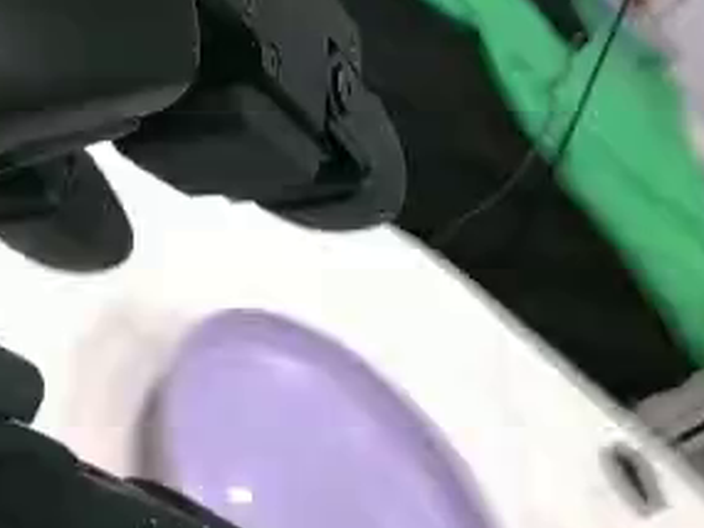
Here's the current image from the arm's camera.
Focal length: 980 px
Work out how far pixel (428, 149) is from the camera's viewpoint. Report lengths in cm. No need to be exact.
88 centimeters.

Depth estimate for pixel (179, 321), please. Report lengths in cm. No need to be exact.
43 centimeters.

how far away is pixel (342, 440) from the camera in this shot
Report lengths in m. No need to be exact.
0.45 meters.

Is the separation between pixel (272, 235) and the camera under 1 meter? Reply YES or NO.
YES.

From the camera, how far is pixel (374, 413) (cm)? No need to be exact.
47 centimeters.

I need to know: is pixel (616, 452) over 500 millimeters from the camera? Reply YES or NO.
YES.

